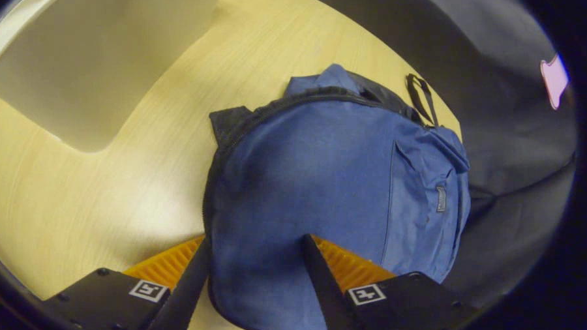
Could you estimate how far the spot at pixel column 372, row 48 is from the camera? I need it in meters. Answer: About 0.405 meters.
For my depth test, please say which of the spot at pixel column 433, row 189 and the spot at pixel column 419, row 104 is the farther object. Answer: The spot at pixel column 419, row 104.
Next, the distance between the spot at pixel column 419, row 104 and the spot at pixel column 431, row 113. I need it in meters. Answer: About 0.069 meters.
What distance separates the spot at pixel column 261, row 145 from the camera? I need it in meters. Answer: About 0.191 meters.
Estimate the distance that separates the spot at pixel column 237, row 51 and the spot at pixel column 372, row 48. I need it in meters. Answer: About 0.326 meters.
